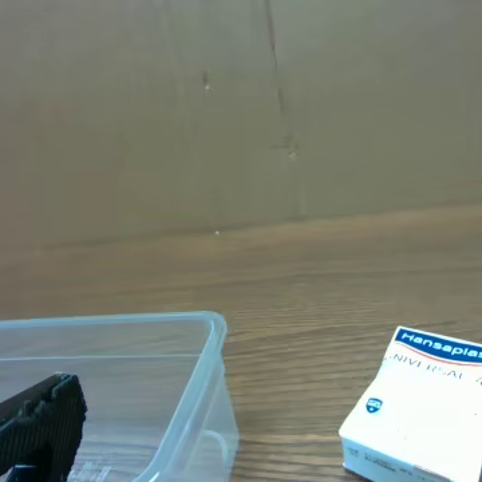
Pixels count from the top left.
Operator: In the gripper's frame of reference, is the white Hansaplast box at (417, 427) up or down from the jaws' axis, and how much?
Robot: 13cm down
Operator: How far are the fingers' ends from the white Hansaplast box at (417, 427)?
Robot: 19cm
